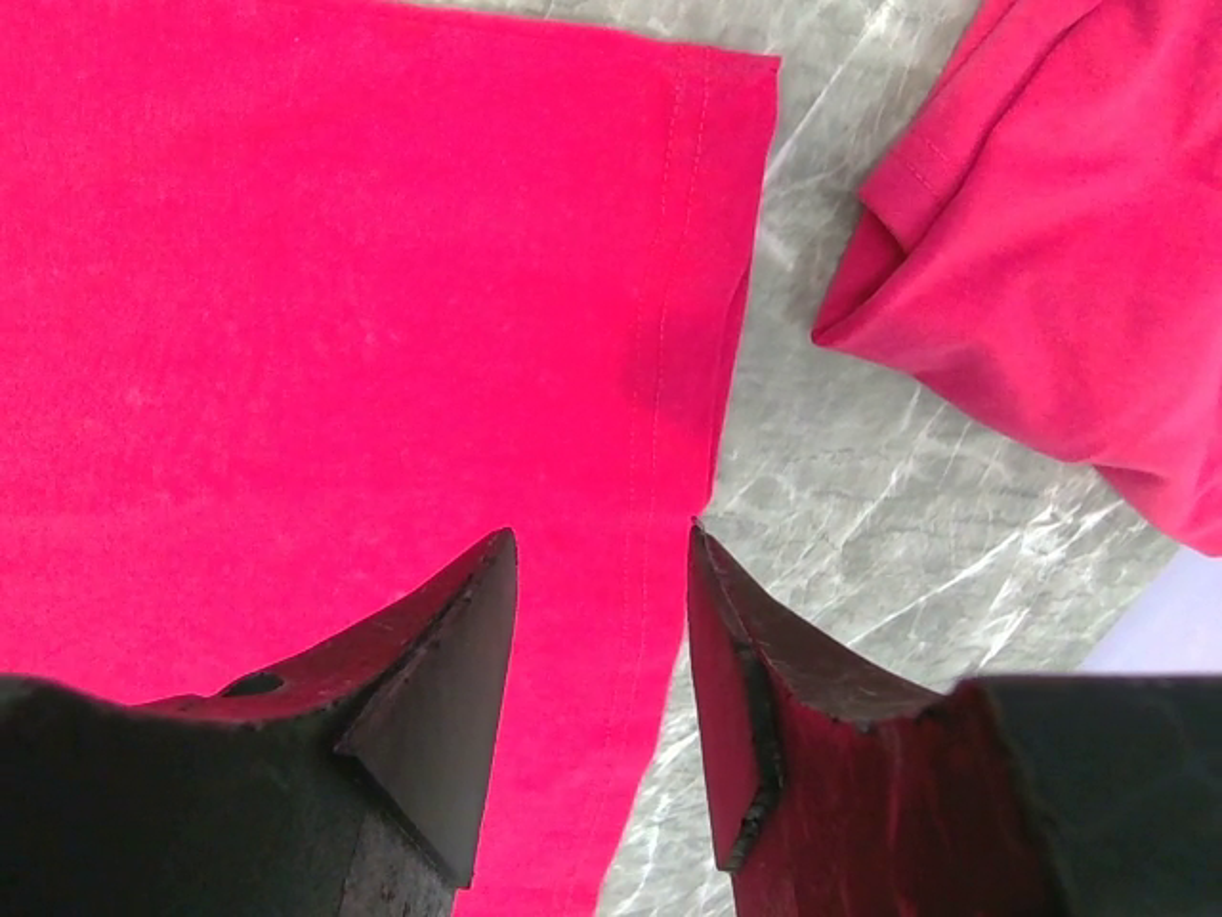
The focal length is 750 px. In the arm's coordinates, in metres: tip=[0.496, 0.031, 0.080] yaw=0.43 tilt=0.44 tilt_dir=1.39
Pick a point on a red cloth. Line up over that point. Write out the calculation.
Red cloth: pixel (371, 281)
Going straight down, the gripper lands at: (546, 410)
Offset right in the picture ≈ -0.039 m
Offset up in the picture ≈ 0.039 m
Picture right, in the arm's axes = (cos(yaw), sin(yaw)) = (cos(0.43), sin(0.43)) = (0.909, 0.417)
Picture up, in the arm's axes = (-sin(yaw), cos(yaw)) = (-0.417, 0.909)
Move = offset right × picture right + offset up × picture up = -0.039 × (0.909, 0.417) + 0.039 × (-0.417, 0.909) = (-0.052, 0.019) m
Target = tip + move = (0.496, 0.031) + (-0.052, 0.019) = (0.444, 0.050) m
Distance to move = √((-0.052)² + 0.019²) = 0.055 m
Lined up before moving (within 0.02 m)? 0.055 ≥ 0.02, so no
